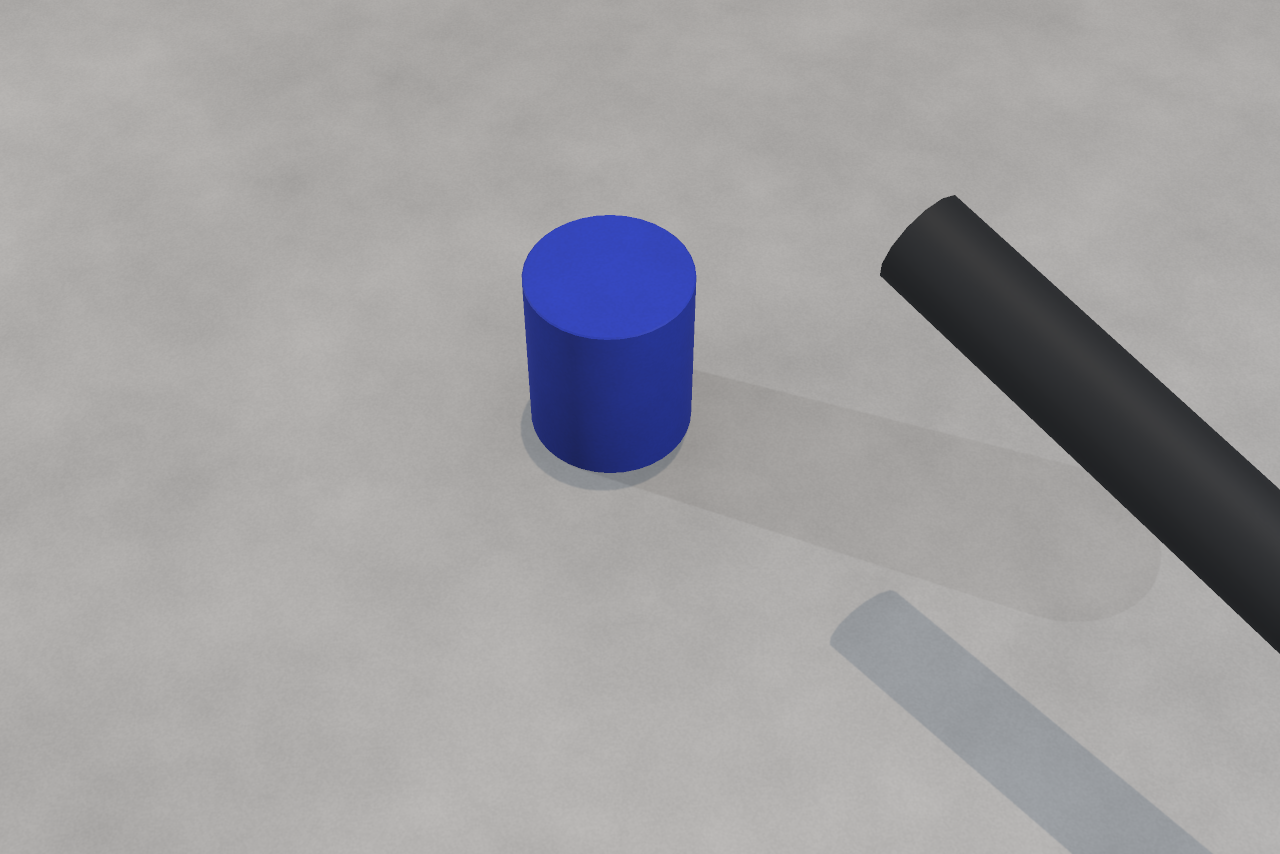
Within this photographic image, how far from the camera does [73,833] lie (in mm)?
389

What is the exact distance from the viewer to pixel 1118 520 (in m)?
0.45

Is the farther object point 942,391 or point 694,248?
point 694,248

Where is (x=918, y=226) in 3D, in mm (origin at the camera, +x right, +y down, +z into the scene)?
(54, -39, 336)

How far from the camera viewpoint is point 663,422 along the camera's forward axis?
0.45 metres

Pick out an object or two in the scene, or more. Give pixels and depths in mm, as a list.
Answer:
- cylinder [610, 341]: 415 mm

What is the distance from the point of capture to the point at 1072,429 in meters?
0.32

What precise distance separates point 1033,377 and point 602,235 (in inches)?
5.67

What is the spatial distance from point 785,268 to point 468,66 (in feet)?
0.44

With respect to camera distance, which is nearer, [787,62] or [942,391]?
[942,391]

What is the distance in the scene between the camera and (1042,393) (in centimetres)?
32.6

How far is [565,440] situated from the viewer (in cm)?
44.9

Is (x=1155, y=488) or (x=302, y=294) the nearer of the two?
(x=1155, y=488)

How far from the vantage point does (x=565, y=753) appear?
0.40 m

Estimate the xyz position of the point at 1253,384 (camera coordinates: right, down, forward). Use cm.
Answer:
(16.8, -1.2, 47.5)

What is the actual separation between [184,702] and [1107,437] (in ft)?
0.73

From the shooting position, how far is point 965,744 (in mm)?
404
